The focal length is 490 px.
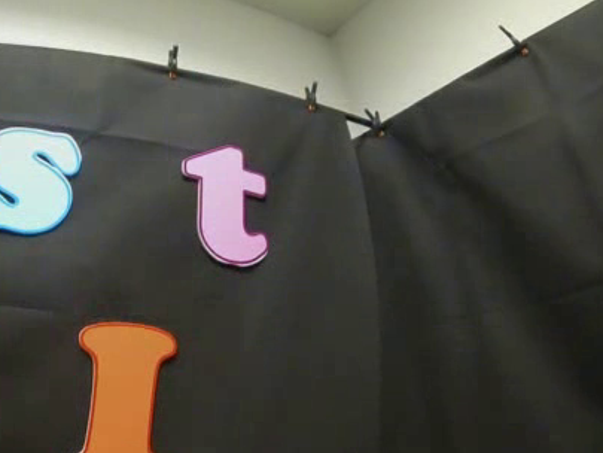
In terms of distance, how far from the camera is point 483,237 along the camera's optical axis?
2.787 feet

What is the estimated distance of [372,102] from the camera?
5.237 feet

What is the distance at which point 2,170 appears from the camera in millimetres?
606

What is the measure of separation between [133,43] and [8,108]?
81.9cm

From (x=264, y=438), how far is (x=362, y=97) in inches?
52.67

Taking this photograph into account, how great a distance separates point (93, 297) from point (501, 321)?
669mm

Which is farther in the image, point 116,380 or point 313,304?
point 313,304

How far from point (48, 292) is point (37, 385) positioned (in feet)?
0.486

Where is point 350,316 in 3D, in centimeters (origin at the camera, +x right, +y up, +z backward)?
(9.5, -17.9, -86.5)

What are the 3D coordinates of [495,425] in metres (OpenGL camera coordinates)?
(0.357, -0.333, -0.696)

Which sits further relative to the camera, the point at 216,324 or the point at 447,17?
the point at 447,17

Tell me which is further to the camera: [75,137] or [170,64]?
[170,64]

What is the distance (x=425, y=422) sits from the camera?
78.3 centimetres

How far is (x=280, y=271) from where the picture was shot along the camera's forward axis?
80.9 centimetres

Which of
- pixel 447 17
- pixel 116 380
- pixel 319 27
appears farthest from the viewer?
pixel 319 27

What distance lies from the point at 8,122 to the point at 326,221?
60.0cm

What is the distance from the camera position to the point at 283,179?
0.903 meters

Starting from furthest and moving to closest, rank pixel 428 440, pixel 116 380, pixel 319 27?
pixel 319 27 > pixel 428 440 > pixel 116 380

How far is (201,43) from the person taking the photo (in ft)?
4.965

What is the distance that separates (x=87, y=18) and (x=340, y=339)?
1.299 m

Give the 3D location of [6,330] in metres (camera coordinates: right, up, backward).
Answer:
(-0.384, -0.152, -0.526)

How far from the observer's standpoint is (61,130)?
692 millimetres

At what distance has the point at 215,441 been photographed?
2.076 feet
